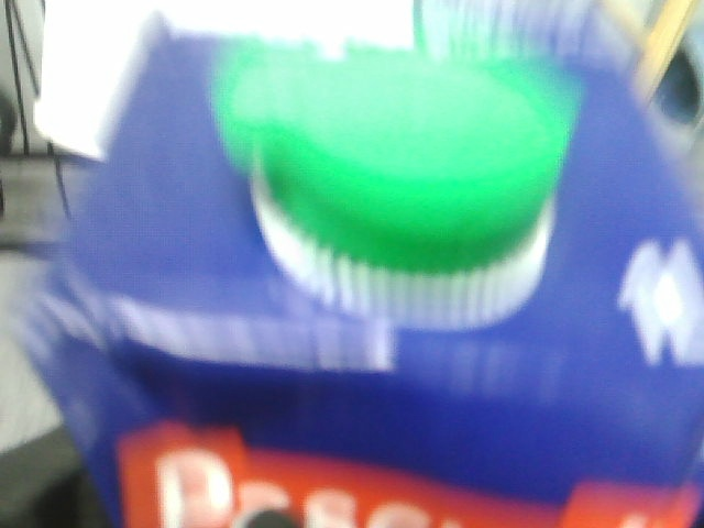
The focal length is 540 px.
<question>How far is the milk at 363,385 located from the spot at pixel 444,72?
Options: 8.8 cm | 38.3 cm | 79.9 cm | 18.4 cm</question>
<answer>8.8 cm</answer>
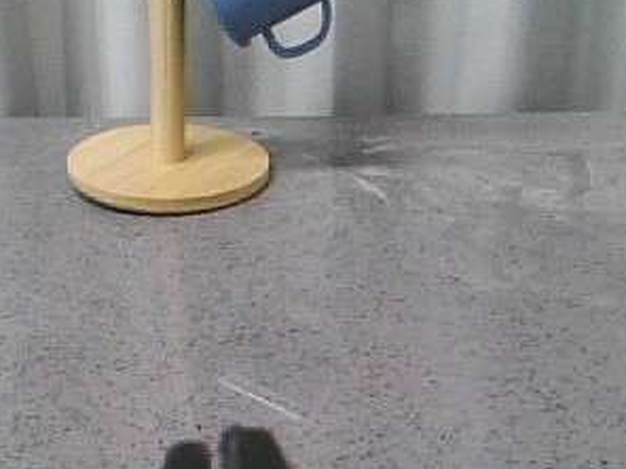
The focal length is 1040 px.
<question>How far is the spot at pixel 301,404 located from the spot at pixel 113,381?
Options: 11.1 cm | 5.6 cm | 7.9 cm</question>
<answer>7.9 cm</answer>
